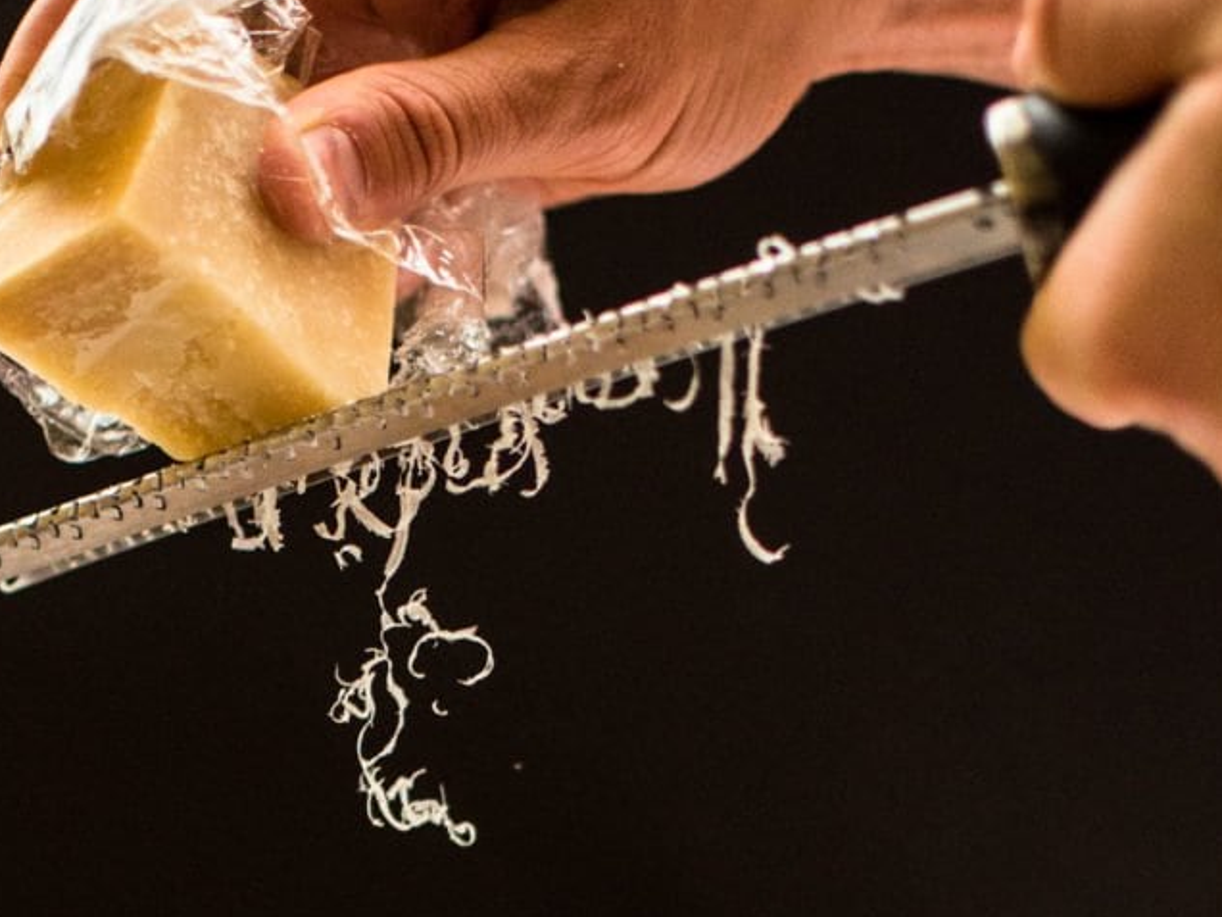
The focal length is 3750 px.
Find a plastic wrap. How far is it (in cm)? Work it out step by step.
Location: (239, 62)
Edges: (58, 31), (527, 331)
Apparent size = √((527 - 58)² + (331 - 31)²) = 557 px
Real size ≈ 11.0 cm
Depth = focal length · real size / apparent size = 3750 · 11.0 / 557 = 74.1 cm
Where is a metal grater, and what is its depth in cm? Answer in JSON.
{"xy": [583, 348], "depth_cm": 69.2}
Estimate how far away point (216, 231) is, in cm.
70.5
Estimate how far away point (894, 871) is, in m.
1.21
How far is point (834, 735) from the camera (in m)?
1.18
